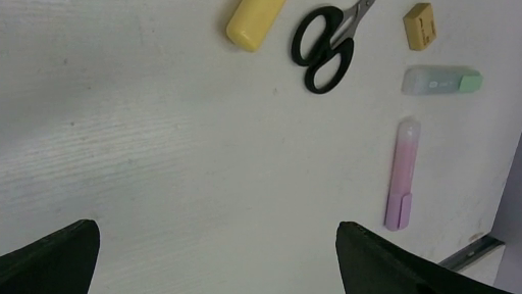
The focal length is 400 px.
**Turn the image upside down: which of the small tan eraser near column 418, row 20 or the pink highlighter near column 398, row 214 would now appear higher?**
the pink highlighter

**If pixel size alone were used to judge real size, would that method overestimate or underestimate the yellow highlighter near column 264, row 0 relative to the pink highlighter near column 398, row 214?**
overestimate

**If only the left half of the picture were blacked out, would the pink highlighter near column 398, row 214 be mostly blacked out too?**
no

**Which side edge, right or left, could the small tan eraser near column 418, row 20 reach with the shorter sideways trip?**
right

**With x increasing rightward in the image, would sorting the list [the small tan eraser near column 418, row 20, the yellow highlighter near column 264, row 0] by ascending x leave it unchanged?**
no

**Is it untrue that the yellow highlighter near column 264, row 0 is not left of the pink highlighter near column 398, row 214?**
yes

